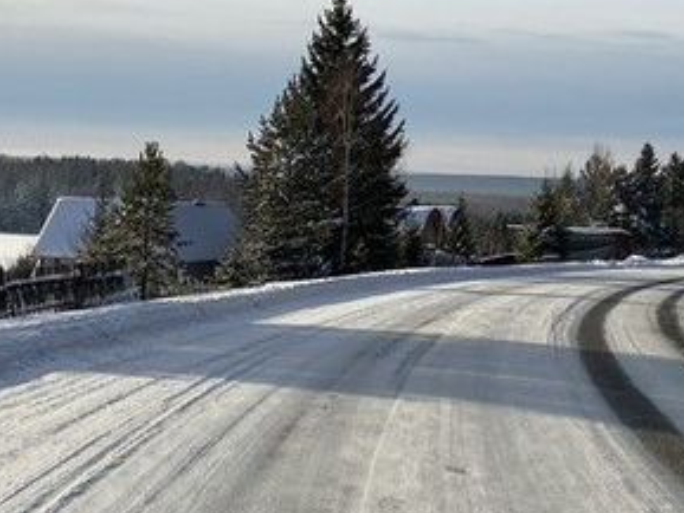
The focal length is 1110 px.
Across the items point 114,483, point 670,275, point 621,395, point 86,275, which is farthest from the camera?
point 670,275

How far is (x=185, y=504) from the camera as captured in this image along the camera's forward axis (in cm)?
644

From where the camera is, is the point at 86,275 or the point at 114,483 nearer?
the point at 114,483

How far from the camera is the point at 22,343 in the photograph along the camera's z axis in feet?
43.0

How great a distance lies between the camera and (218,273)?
158 feet

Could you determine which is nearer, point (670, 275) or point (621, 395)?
point (621, 395)

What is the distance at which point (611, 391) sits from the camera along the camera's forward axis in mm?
11118

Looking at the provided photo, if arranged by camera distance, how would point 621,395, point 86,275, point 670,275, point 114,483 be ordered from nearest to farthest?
point 114,483 < point 621,395 < point 86,275 < point 670,275

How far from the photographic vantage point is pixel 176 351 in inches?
555

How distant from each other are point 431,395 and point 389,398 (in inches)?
16.6

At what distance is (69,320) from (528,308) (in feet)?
31.9

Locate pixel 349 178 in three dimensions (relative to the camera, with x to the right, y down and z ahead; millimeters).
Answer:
(357, -3211, 45891)

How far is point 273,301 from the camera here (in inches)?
912

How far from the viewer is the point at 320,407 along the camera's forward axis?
32.3 feet

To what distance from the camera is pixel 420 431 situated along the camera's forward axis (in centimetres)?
871

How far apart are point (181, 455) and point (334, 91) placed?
39.0 metres

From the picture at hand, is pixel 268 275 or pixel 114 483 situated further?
pixel 268 275

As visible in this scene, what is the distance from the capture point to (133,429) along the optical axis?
8.72 m

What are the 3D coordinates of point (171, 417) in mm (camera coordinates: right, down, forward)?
(-1293, 1240, 9275)

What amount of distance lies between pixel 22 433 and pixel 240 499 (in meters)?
2.60

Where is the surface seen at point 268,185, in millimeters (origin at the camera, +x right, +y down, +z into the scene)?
(-2761, -2834, 44640)

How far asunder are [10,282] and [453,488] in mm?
19399

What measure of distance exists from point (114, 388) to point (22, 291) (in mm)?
15009
